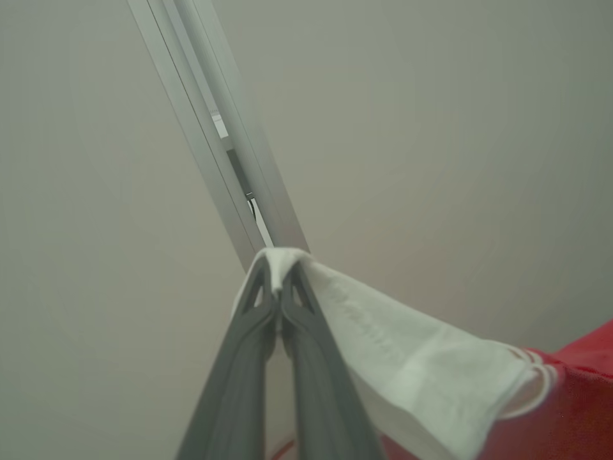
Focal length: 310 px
**Question:** Between the spot at pixel (158,157) and the grey metal post @ (232,147), what's the distance?
A) 0.135 m B) 0.076 m
**Answer:** B)

**Question:** Is the grey metal post @ (232,147) nearer the camera than the spot at pixel (433,231), or is it the reverse?
A) the spot at pixel (433,231) B) the grey metal post @ (232,147)
**Answer:** B)

**Question:** Less than 0.2 m between the lens and the spot at pixel (329,255)?
A) No B) Yes
**Answer:** A)

**Question:** What's the depth to the spot at pixel (190,197)?
A) 0.522 m B) 0.188 m C) 0.314 m D) 0.113 m
**Answer:** C)

**Question:** Estimate the distance that separates the spot at pixel (190,197) and the spot at pixel (433,231).
A) 0.288 m B) 0.202 m C) 0.409 m D) 0.582 m
**Answer:** A)

**Question:** What is the distance between the camera and the spot at pixel (168,36)?
A) 0.087 m B) 0.321 m C) 0.167 m
**Answer:** B)

**Question:** Between the spot at pixel (306,77) and the spot at pixel (168,36), how far is it?
A) 0.151 m B) 0.254 m
**Answer:** A)

